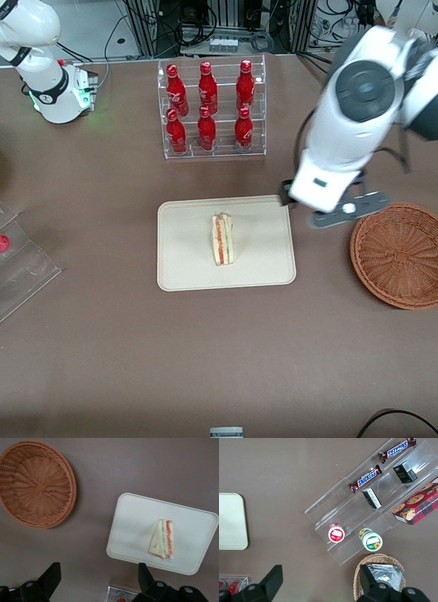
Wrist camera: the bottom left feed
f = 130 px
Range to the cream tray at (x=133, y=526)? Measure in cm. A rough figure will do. About 51 cm.
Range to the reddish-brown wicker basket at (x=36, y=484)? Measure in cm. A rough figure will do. About 49 cm.
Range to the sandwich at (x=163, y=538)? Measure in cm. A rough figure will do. About 49 cm.
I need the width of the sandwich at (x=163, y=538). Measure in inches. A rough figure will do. About 3 in.
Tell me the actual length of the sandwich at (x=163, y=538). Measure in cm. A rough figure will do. Roughly 14 cm at its longest.
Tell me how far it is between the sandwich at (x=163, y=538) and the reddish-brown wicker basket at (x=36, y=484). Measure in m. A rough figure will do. About 0.51 m.
